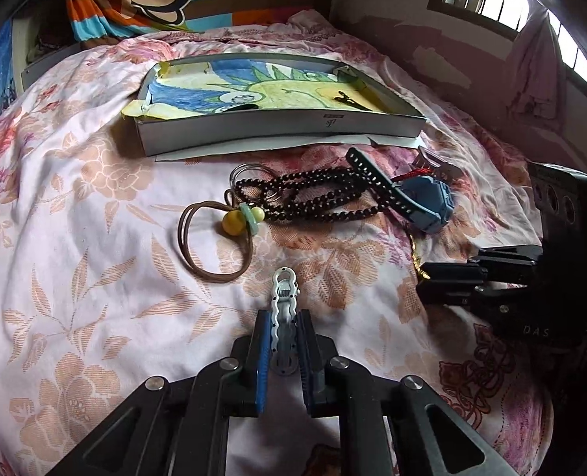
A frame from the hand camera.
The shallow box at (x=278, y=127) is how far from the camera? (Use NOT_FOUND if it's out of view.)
21.3 cm
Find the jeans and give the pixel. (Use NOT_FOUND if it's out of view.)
NOT_FOUND
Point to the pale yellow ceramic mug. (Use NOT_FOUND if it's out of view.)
NOT_FOUND
